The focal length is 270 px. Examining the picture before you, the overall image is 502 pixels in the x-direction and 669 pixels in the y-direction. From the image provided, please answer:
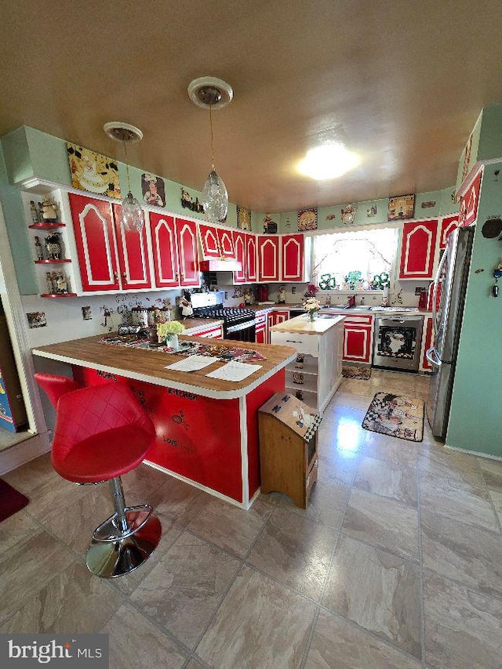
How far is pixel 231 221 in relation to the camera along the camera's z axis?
14.1ft

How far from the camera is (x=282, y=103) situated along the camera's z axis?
1698 mm

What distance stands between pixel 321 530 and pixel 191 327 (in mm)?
2202

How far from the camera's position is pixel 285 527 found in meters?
1.58

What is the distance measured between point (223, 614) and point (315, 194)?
4283 millimetres

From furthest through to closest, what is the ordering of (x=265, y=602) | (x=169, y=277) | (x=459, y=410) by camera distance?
1. (x=169, y=277)
2. (x=459, y=410)
3. (x=265, y=602)

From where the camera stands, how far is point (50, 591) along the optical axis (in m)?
1.29

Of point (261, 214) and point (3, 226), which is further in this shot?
point (261, 214)

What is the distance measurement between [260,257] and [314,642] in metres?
4.73

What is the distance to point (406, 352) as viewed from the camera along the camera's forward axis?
153 inches

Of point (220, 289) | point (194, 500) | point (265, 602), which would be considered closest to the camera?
point (265, 602)

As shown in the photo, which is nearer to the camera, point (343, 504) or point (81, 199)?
point (343, 504)

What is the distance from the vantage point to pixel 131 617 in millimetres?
1179

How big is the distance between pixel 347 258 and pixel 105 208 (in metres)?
3.84

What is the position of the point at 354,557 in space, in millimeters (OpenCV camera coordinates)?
(548, 1187, 1411)

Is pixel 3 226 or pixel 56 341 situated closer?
pixel 3 226

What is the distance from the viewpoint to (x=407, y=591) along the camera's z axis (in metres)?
1.25

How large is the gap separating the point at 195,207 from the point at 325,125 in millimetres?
1975

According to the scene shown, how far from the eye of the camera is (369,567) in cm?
136

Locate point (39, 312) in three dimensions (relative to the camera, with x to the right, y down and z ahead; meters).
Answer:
(-1.82, -0.19, 2.28)

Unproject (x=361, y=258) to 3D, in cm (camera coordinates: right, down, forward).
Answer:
(192, -132, 462)

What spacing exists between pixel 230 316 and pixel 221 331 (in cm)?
30

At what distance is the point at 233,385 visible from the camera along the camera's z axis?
1378 millimetres
